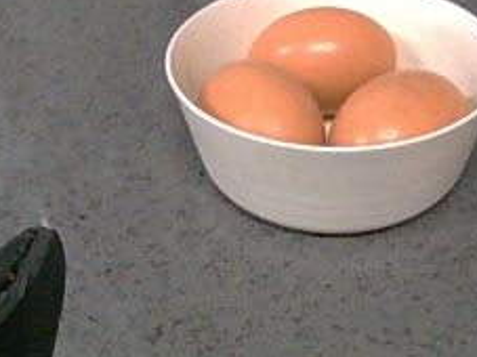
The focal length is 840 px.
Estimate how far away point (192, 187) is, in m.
0.31
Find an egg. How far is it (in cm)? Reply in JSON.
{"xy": [396, 106], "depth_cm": 27.1}
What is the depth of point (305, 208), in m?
0.27
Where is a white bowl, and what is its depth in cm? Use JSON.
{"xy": [322, 190], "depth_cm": 26.1}
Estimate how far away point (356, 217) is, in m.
0.27
